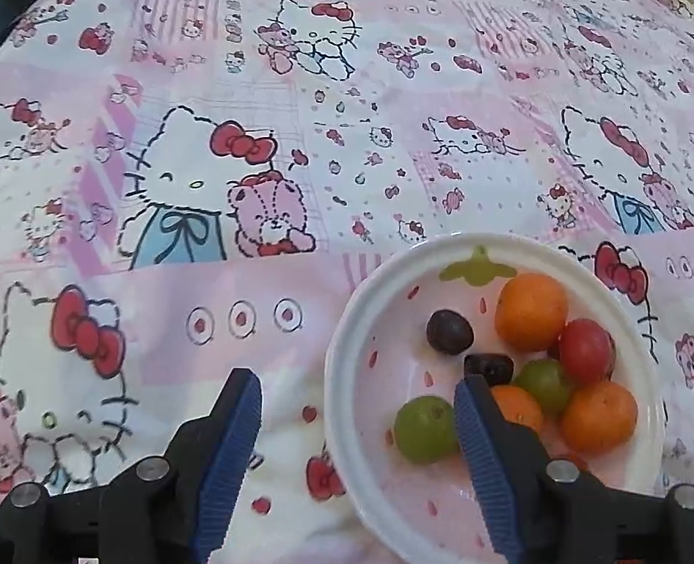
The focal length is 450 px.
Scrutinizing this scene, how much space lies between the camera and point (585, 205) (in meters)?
0.281

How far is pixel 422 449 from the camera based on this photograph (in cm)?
19.9

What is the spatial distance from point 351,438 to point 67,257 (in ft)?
0.555

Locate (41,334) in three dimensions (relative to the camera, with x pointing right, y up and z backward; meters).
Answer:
(-0.151, -0.027, -0.185)

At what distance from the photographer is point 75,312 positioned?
0.635ft

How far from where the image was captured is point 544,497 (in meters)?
0.071

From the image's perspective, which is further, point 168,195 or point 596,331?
point 168,195

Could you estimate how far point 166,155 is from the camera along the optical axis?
0.267 meters

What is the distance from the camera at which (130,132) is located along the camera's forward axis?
0.856 feet

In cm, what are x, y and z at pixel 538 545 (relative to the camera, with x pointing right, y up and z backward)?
(3.2, -4.4, -6.1)

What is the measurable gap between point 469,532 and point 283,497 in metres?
0.092

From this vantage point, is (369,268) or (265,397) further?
(369,268)

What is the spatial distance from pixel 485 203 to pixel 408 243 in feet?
0.217

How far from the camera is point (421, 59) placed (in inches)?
14.43

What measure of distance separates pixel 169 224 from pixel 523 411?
0.670 feet

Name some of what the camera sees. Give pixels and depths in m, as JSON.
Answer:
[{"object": "white plate", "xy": [353, 407], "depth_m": 0.206}, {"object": "cloth", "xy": [280, 128], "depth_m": 0.293}]

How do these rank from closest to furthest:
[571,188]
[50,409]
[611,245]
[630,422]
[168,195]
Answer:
[50,409], [630,422], [168,195], [611,245], [571,188]

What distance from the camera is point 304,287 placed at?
0.765 ft
